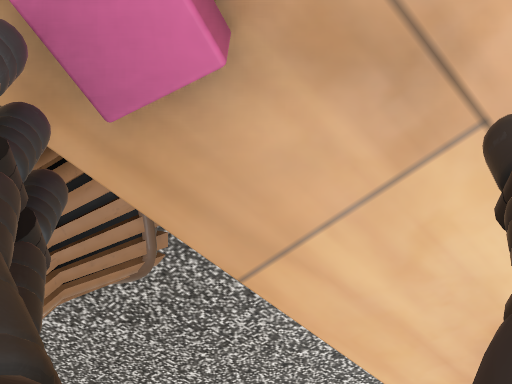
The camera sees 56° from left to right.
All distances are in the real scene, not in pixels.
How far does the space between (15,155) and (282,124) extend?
0.10 metres

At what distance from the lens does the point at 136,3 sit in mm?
131

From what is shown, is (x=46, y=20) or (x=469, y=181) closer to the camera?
(x=46, y=20)

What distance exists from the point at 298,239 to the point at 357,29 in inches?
3.88

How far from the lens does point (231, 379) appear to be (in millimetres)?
1672

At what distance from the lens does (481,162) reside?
19.5 cm

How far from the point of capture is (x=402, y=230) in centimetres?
21.8

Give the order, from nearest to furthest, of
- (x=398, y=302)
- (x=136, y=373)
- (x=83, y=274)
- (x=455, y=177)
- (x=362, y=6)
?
(x=362, y=6) < (x=455, y=177) < (x=398, y=302) < (x=83, y=274) < (x=136, y=373)

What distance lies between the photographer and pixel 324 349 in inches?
61.28

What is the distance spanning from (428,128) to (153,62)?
10.7 centimetres

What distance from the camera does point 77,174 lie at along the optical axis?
761 mm

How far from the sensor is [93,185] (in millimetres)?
775

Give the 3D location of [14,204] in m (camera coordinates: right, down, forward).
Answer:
(-0.054, 0.003, 0.106)

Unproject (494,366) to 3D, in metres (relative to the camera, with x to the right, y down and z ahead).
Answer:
(0.037, 0.027, 0.075)

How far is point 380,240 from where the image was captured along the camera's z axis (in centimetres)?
22.2

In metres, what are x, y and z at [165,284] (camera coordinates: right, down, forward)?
(-0.260, 0.266, 1.374)

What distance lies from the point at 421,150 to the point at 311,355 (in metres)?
1.50

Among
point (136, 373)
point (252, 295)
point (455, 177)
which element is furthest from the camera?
point (136, 373)

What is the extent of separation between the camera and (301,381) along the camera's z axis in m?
1.67

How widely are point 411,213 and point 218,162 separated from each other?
8.8 cm

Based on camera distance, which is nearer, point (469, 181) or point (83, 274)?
point (469, 181)

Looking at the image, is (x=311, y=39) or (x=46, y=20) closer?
(x=46, y=20)
